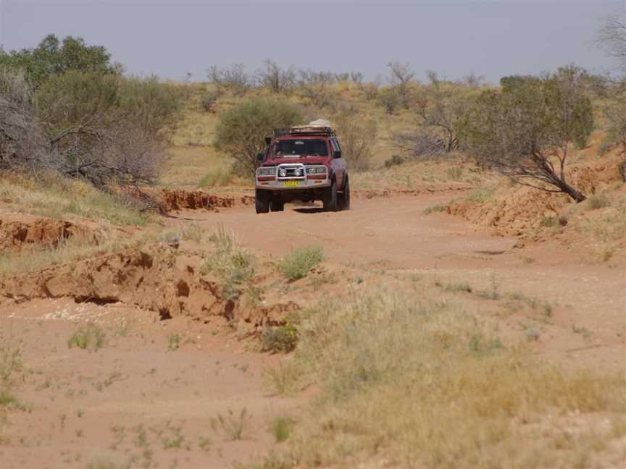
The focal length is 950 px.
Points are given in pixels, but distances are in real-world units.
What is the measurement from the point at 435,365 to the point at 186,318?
5.44 m

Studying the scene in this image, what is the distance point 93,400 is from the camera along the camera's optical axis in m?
9.22

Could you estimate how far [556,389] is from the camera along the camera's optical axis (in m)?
6.26

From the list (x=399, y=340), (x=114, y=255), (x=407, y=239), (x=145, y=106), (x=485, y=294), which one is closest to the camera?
(x=399, y=340)

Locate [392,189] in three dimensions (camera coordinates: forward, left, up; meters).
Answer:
(34.28, -2.85, 1.60)

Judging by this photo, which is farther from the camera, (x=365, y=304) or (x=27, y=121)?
(x=27, y=121)

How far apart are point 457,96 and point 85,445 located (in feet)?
195

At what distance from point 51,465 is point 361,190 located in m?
26.6

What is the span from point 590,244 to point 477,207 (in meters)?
9.34

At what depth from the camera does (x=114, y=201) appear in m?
20.5

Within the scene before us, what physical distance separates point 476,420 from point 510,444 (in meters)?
0.49

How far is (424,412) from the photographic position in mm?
6387

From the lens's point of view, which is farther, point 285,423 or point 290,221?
point 290,221

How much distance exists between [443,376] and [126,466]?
2352 millimetres

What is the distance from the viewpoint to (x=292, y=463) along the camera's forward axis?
6.36 m

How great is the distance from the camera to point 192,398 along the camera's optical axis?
9.15 m

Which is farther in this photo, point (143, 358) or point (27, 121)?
point (27, 121)

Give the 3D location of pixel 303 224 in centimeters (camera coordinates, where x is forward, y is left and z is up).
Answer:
(2031, 21, 22)

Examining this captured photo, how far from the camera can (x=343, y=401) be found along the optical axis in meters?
7.33

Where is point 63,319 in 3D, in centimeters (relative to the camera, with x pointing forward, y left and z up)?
(1330, 348, -119)

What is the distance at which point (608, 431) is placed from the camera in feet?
18.1

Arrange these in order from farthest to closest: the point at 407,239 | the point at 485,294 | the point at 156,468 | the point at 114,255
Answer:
the point at 407,239, the point at 114,255, the point at 485,294, the point at 156,468

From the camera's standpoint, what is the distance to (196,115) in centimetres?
5769
